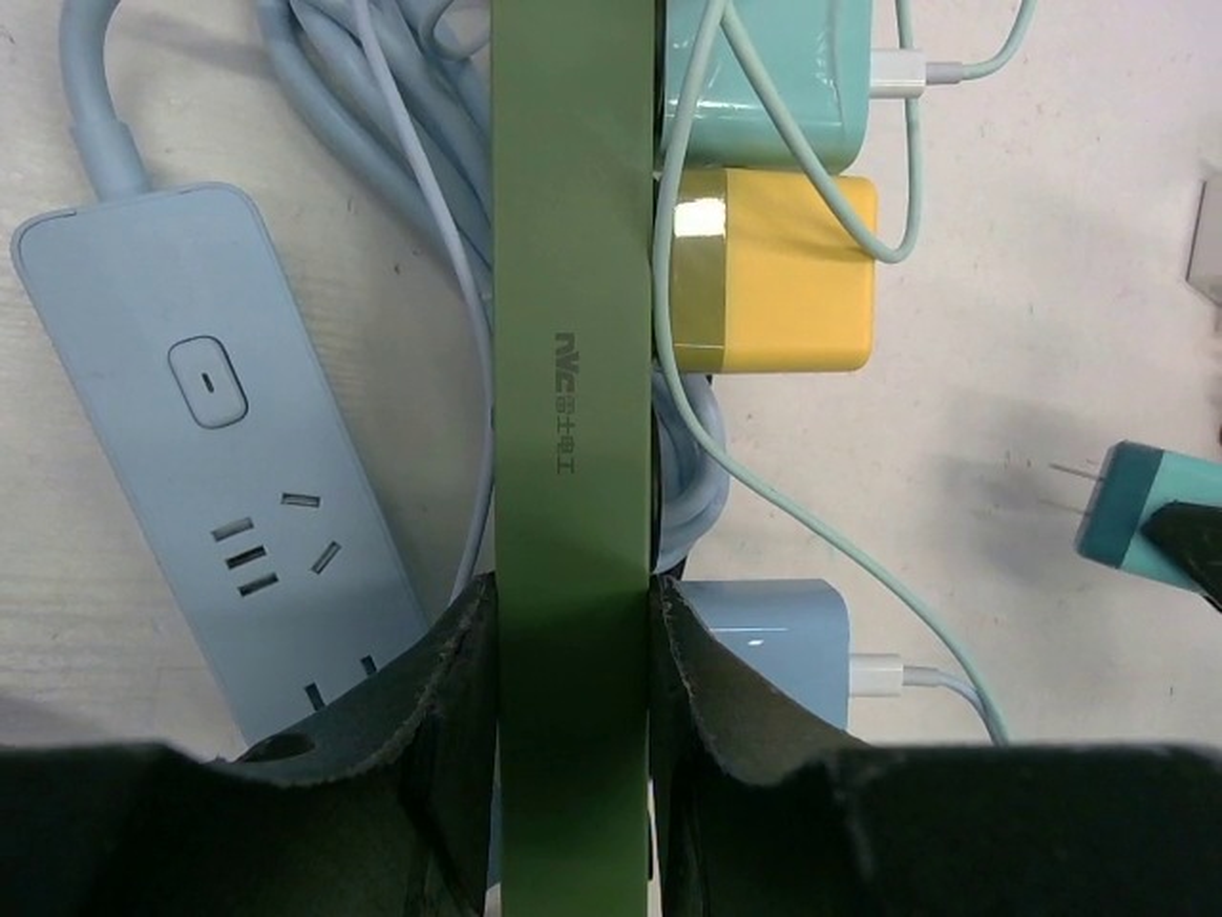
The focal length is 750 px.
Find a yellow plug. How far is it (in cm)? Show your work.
Pixel: (770, 277)
Opposite edges: (773, 172), (773, 371)
Size in the image = 371 - 172 = 199 px
Actual size ≈ 3.9 cm
Depth = focal length · actual size / size in the image = 750 · 3.9 / 199 = 14.7 cm
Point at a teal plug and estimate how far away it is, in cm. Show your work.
Pixel: (1142, 478)
Opposite edges: (1136, 574), (1166, 452)
Size in the image = √((1166 - 1136)² + (574 - 452)²) = 126 px
Actual size ≈ 4.0 cm
Depth = focal length · actual size / size in the image = 750 · 4.0 / 126 = 23.8 cm
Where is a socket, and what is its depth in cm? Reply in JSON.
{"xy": [159, 291], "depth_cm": 14.3}
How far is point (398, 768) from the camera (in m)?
0.063
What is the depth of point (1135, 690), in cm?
36.4
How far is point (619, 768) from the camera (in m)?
0.137
